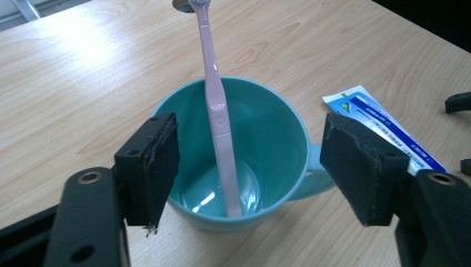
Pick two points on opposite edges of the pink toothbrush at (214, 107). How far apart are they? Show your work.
Physical size ≈ 1.1 cm
Endpoints: (208, 109), (226, 106)
Apparent size = √((226 − 208)² + (109 − 106)²) = 18 px
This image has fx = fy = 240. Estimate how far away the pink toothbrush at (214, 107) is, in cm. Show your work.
Depth = focal length × physical size ÷ apparent size = 240 × 1.1 ÷ 18 = 14.7 cm
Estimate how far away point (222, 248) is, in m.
0.191
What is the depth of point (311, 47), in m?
0.327
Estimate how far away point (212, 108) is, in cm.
14.7
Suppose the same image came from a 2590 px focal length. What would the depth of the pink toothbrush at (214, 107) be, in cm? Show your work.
Depth = focal length × physical size ÷ apparent size = 2590 × 1.1 ÷ 18 = 158.3 cm
